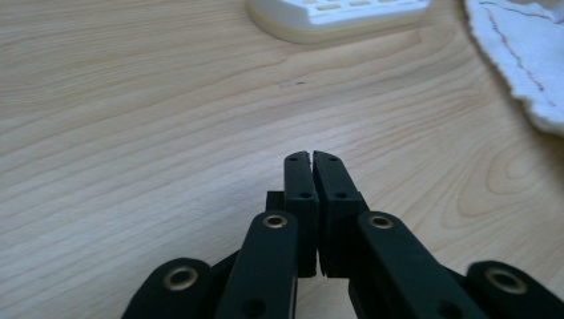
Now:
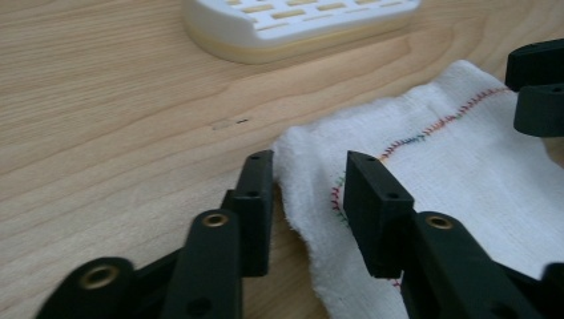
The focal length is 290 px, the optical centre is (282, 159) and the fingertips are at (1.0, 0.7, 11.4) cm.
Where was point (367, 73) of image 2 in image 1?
[388, 56]
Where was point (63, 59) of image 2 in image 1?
[166, 33]
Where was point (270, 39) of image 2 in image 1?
[319, 24]
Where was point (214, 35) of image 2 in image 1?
[277, 19]
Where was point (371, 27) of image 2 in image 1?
[391, 20]
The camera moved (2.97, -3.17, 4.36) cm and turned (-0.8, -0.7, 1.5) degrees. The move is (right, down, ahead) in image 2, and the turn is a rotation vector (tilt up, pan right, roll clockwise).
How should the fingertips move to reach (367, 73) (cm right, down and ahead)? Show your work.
Match in image 1: (388, 56)
Lens distortion: small
Corrected for the turn = (388, 56) rotated by (0.8, 0.7, -1.5) degrees = (390, 48)
Parallax in y = 48 − 73 = -25 px
Pixels from centre = 48 − 159 = -111 px
Depth = (focal length × move down − pixels from centre × move ahead) / parallax = (290 × (-3.17) − (-111) × 4.36) / (-25) = (-919.3 − (-483.96)) / (-25) = -435.34 / (-25) = 17.4 cm
Right of the camera = (x − centre x) × depth / focal length = (367 − 282) × 17.4 / 290 = 5.1 cm
Down from the camera = (y − centre y) × depth / focal length = (73 − 159) × 17.4 / 290 = -5.2 cm
Offset = (right, down, depth) − fingertips = (5.1, -5.2, 17.4) − (1.0, 0.7, 11.4) = (4.1, -5.9, 6.0) cm
Would closing now pinch that exact spot? no
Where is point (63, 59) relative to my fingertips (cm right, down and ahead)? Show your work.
Match in image 1: (166, 33)
Lens distortion: small
Corrected for the turn = (166, 33) rotated by (0.8, 0.7, -1.5) degrees = (166, 32)
Parallax in x = 166 − 63 = 103 px
Pixels from centre = 166 − 282 = -116 px
Depth = (focal length × move right − pixels from centre × move ahead) / parallax = (290 × 2.97 − (-116) × 4.36) / 103 = (861.3 − (-505.76)) / 103 = 1367.06 / 103 = 13.3 cm
Right of the camera ≈ -10.2 cm
Down from the camera ≈ -4.7 cm
Offset = (right, down, depth) − fingertips = (-10.2, -4.7, 13.3) − (1.0, 0.7, 11.4) = (-11.2, -5.4, 1.9) cm
Would closing now pinch that exact spot? no
